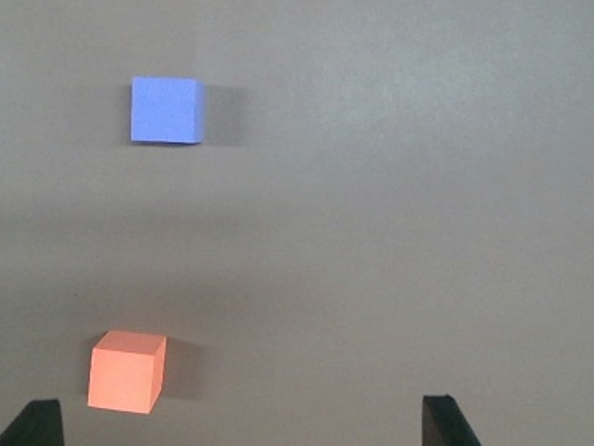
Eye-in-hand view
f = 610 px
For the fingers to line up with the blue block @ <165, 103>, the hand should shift 9.5 cm left.
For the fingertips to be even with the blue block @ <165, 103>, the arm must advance 41.9 cm.
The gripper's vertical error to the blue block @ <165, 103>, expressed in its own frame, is 8.8 cm up.
